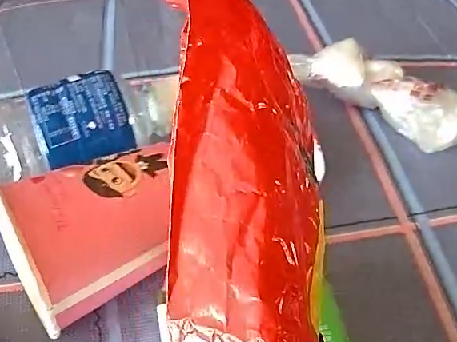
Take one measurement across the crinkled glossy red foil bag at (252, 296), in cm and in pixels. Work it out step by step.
Real span: about 2.8 cm
Edges: (168, 298), (316, 296)
Span in pixels = sqrt((316 - 168)^2 + (298 - 296)^2) = 148 px
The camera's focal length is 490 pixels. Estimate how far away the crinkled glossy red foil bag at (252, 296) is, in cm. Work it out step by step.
Depth = focal length * real span / span in pixels = 490 * 2.8 / 148 = 9.3 cm
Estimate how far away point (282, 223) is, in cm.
9.1
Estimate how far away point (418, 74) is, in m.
0.357
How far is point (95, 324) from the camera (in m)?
0.219
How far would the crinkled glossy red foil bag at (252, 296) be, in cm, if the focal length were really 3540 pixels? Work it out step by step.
Depth = focal length * real span / span in pixels = 3540 * 2.8 / 148 = 67.0 cm
